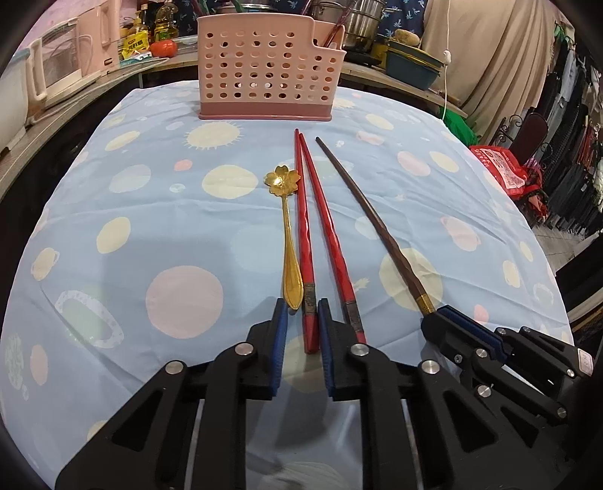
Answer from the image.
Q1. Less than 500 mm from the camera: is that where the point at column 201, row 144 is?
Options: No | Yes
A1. Yes

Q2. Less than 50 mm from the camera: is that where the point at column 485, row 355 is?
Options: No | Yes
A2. No

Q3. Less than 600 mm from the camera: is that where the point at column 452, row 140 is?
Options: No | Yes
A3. Yes

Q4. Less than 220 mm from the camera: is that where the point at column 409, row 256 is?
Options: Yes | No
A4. Yes

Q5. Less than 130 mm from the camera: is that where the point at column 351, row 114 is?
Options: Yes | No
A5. No

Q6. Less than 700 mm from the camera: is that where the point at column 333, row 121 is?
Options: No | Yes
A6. Yes

